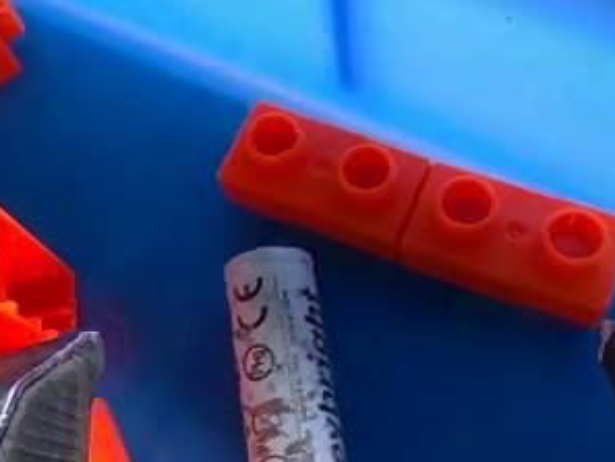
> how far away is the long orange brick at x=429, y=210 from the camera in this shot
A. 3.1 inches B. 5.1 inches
B. 5.1 inches
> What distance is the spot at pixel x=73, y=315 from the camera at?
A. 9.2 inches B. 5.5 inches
B. 5.5 inches
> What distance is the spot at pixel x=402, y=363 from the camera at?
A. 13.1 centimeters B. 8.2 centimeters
A. 13.1 centimeters
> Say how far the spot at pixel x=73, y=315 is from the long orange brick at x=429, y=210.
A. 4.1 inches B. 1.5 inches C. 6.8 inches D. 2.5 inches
D. 2.5 inches
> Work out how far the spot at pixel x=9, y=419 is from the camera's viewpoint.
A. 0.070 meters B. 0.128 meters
A. 0.070 meters
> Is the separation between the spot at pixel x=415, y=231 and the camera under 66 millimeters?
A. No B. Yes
A. No
